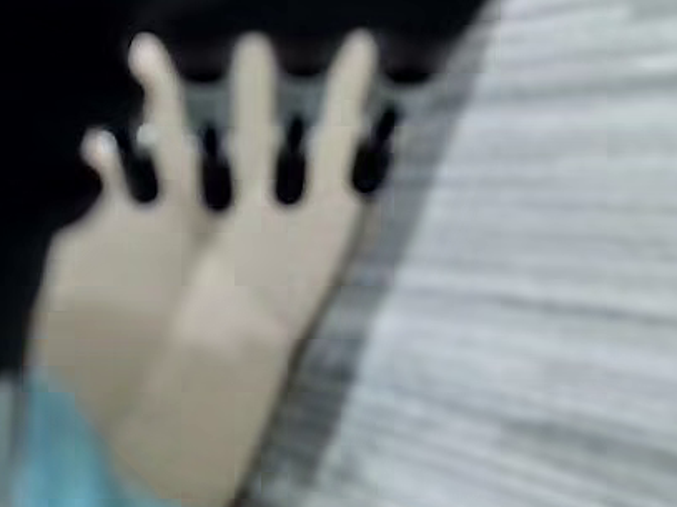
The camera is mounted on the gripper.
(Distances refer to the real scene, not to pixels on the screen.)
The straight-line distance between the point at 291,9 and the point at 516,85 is 64 cm.
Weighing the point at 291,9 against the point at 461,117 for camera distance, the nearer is the point at 291,9.
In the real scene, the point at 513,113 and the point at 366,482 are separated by 43 cm, point to point.
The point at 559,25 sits 67 cm from the camera.
